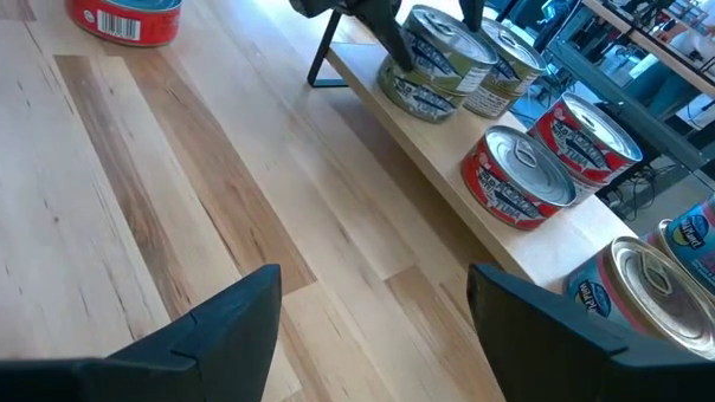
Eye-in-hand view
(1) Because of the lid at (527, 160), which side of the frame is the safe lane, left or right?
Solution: left
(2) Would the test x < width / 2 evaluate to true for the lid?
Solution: no
